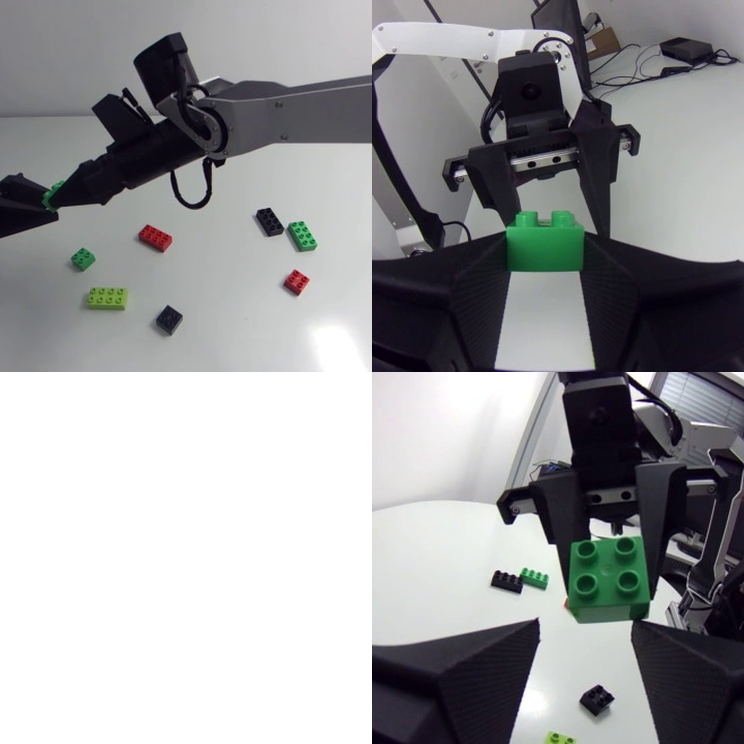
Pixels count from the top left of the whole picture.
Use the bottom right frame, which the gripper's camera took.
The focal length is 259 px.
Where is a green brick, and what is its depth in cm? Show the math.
Position in the image: (608, 581)
Opposite edges: (604, 539), (611, 620)
Size in pixels = sqrt((611 - 604)^2 + (620 - 539)^2) = 81 px
Actual size ≈ 3.4 cm
Distance = focal length * actual size / size in pixels = 259 * 3.4 / 81 = 10.9 cm
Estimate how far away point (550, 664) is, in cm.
35.1
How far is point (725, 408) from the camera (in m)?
2.38
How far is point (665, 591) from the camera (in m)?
0.80
